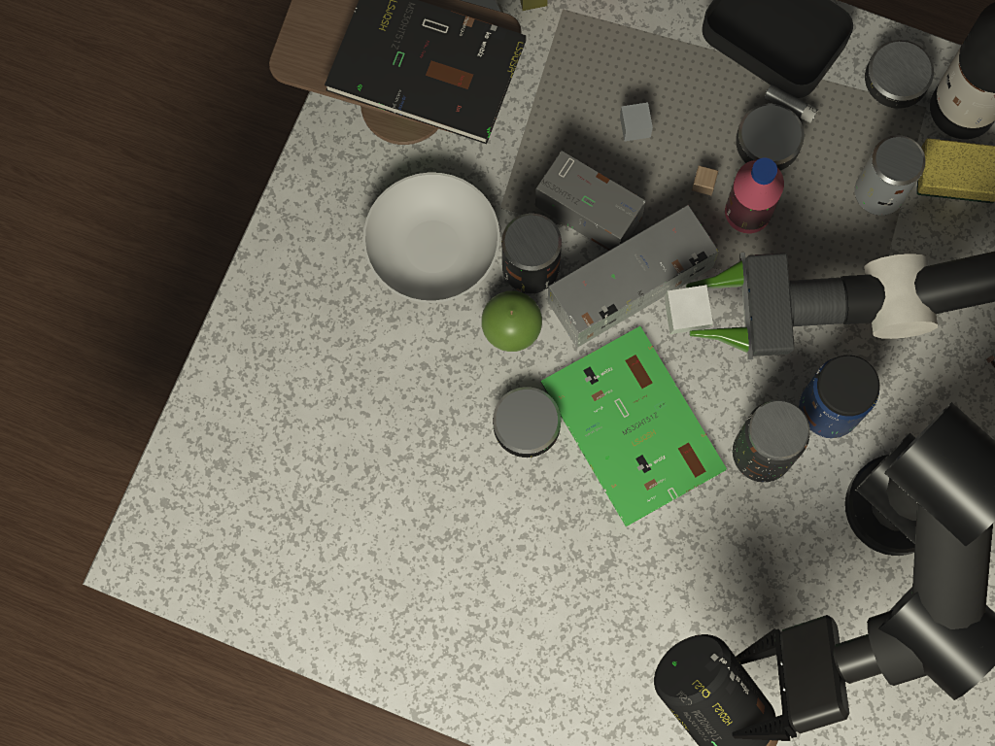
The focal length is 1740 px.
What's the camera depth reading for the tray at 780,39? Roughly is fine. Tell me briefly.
2.3 m.
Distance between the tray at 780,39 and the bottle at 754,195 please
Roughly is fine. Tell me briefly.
Around 0.3 m, point to point.
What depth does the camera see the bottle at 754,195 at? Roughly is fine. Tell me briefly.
Estimated at 2.1 m.
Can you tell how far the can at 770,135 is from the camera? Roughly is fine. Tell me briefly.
2.2 m.
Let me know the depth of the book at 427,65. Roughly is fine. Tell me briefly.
Roughly 2.1 m.
